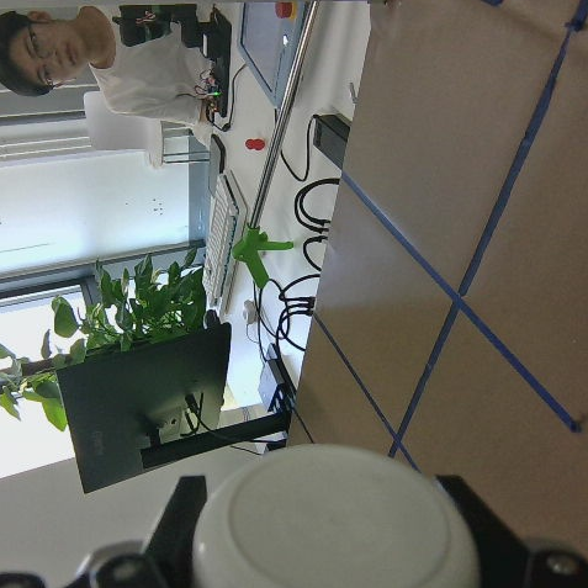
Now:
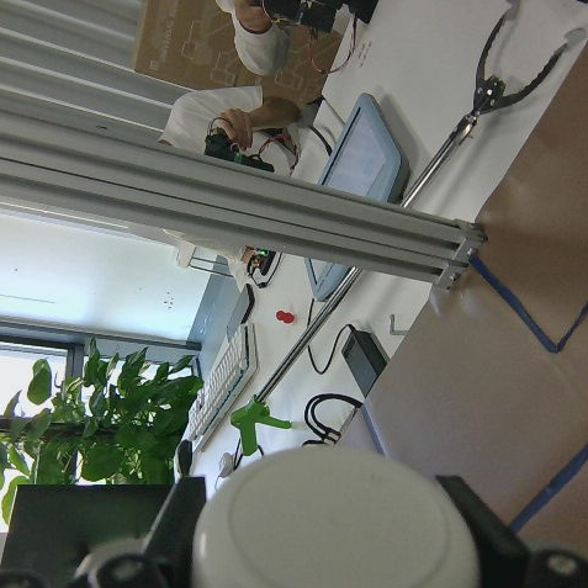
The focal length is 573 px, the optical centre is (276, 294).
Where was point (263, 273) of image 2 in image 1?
[223, 115]
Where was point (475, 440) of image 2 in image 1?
[447, 141]
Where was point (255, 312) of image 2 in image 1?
[229, 158]
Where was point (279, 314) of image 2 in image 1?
[248, 144]
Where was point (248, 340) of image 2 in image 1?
[230, 187]
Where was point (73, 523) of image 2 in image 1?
[121, 392]
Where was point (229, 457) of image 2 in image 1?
[250, 304]
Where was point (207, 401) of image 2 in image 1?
[214, 263]
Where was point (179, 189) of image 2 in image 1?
out of view
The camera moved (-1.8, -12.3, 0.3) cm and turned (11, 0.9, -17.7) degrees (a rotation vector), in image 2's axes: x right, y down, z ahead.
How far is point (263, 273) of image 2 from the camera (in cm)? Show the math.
Same point in image 1: (223, 115)
Lens distortion: small
Corrected for the turn = (223, 115) rotated by (-11, -0.9, 17.7) degrees = (255, 220)
Shift in y = 220 − 273 = -53 px
Pixels from centre = 220 − 294 = -74 px
Depth = (focal length × move down − pixels from centre × move ahead) ÷ shift = (573 × (-12.3) − (-74) × 0.3) ÷ (-53) = (-7047.9 − (-22.2)) ÷ (-53) = -7025.7 ÷ (-53) = 132.6 cm
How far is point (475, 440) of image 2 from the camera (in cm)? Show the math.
Same point in image 1: (447, 141)
Lens distortion: small
Corrected for the turn = (447, 141) rotated by (-11, -0.9, 17.7) degrees = (454, 309)
Shift in y = 309 − 440 = -131 px
Pixels from centre = 309 − 294 = 15 px
Depth = (focal length × move down − pixels from centre × move ahead) ÷ shift = (573 × (-12.3) − 15 × 0.3) ÷ (-131) = (-7047.9 − 4.5) ÷ (-131) = -7052.4 ÷ (-131) = 53.8 cm
